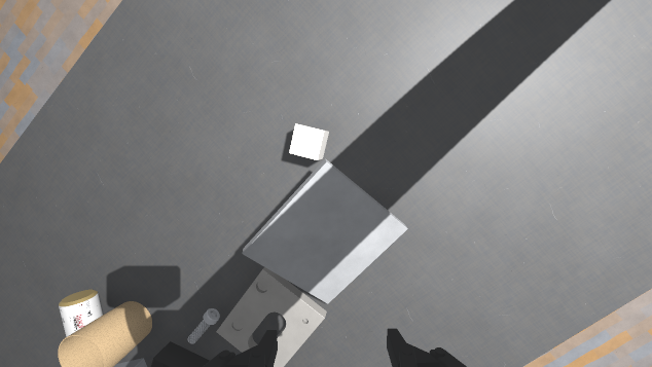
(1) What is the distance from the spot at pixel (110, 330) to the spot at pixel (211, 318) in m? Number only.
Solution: 0.149
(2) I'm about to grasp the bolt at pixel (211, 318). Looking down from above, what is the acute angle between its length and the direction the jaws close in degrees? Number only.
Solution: 49
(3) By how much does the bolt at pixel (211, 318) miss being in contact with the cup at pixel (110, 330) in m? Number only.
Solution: 0.079
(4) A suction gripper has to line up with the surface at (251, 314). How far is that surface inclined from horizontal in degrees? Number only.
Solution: 0
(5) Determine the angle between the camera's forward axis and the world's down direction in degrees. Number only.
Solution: 13
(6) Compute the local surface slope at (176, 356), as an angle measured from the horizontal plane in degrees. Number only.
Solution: 90
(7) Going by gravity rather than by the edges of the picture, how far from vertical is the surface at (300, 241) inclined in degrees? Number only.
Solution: 67
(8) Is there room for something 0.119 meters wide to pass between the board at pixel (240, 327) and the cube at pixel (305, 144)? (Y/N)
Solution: Y
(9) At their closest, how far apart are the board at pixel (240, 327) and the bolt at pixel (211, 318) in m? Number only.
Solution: 0.009
